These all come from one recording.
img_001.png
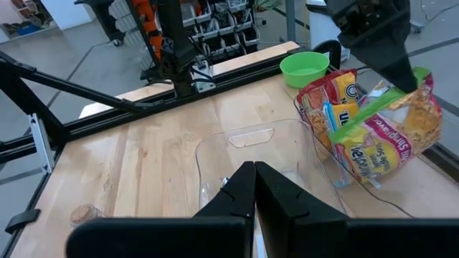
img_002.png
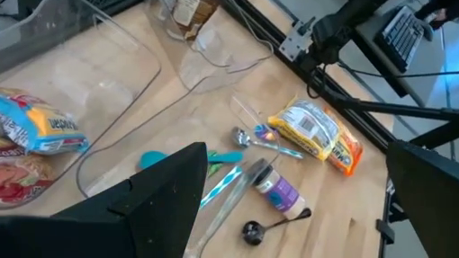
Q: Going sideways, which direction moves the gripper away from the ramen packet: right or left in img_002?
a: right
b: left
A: a
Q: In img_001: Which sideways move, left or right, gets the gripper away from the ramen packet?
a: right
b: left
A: b
